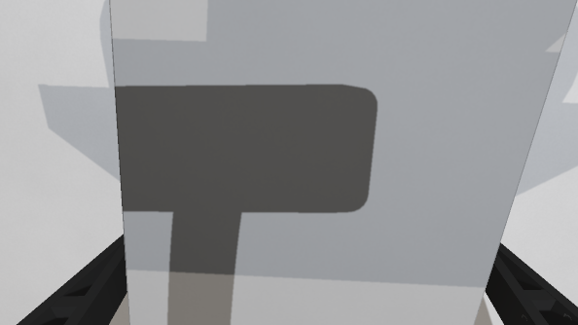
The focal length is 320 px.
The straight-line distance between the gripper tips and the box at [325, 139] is 4.6 centimetres.
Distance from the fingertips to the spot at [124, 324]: 9.8 centimetres.
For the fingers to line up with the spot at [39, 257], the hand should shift 11.0 centimetres to the left.
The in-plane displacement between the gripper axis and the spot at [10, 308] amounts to 13.0 centimetres to the left and 4.9 centimetres down.
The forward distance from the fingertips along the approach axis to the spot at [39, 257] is 1.8 centimetres.
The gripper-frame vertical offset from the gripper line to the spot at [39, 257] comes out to 2.3 centimetres down.
